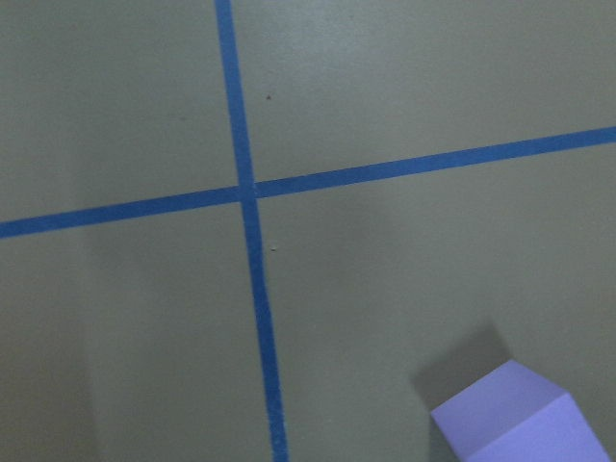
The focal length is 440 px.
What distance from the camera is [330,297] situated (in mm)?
277

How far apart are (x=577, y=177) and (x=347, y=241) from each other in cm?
15.3

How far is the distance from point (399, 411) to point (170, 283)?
0.533ft

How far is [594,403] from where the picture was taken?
27.8 centimetres

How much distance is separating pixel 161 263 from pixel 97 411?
0.098 m

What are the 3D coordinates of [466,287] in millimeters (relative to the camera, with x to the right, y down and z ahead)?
(99, 36, 279)

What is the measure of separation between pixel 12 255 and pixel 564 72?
14.42 inches

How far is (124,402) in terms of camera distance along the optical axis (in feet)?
0.890

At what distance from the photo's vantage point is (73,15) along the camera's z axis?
10.94 inches

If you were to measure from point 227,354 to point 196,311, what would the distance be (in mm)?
33

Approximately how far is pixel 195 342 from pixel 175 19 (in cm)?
20.2

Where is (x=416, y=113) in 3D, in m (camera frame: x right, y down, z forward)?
(0.068, -0.074, 0.281)

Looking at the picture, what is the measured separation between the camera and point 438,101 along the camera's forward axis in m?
0.282

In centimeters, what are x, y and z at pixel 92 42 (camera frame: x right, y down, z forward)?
(-13.5, -11.7, 27.8)

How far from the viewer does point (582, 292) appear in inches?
11.04

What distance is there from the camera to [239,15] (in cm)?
28.0

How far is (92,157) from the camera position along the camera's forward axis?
27.5 centimetres

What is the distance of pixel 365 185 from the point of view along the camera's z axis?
0.279 m
